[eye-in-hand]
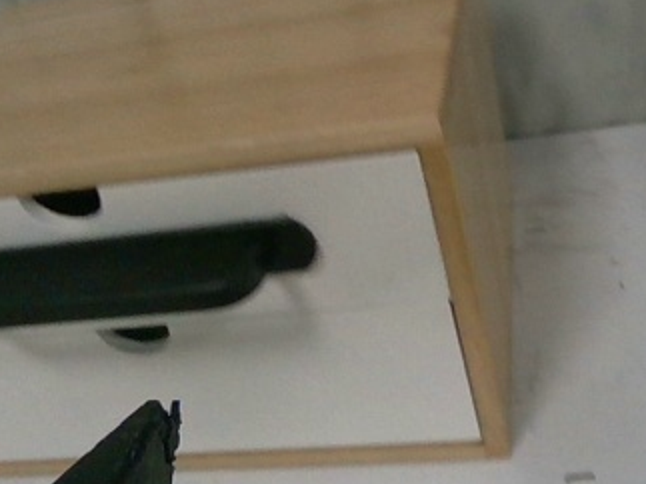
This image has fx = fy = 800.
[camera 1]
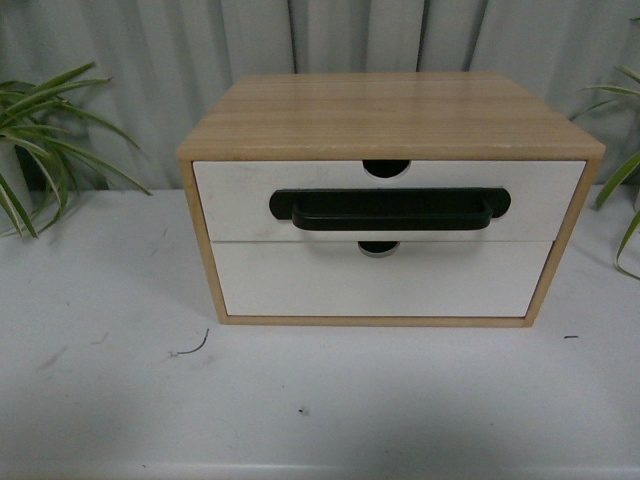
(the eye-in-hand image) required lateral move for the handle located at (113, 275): left
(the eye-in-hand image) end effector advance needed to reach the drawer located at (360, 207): 19.8 cm
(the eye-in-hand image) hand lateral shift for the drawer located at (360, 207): 2.4 cm to the left
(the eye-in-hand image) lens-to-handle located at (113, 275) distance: 32.7 cm
